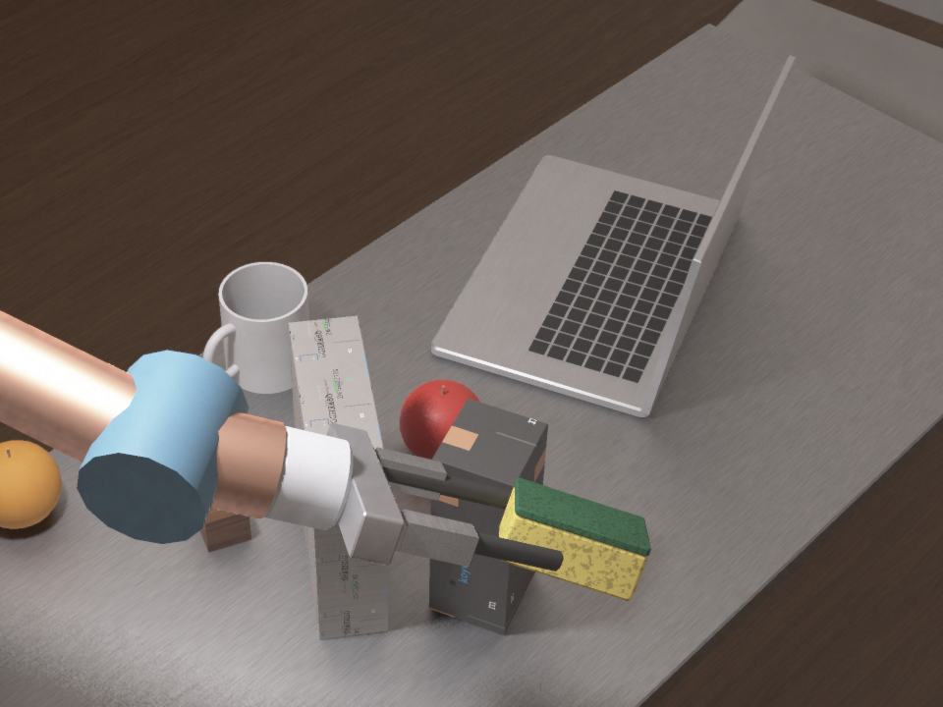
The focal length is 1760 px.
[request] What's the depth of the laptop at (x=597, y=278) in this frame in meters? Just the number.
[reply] 1.78
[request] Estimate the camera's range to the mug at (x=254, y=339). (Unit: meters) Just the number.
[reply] 1.62
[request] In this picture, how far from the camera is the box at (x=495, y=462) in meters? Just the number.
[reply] 1.36
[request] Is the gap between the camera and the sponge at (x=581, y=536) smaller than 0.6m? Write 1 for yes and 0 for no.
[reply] 0
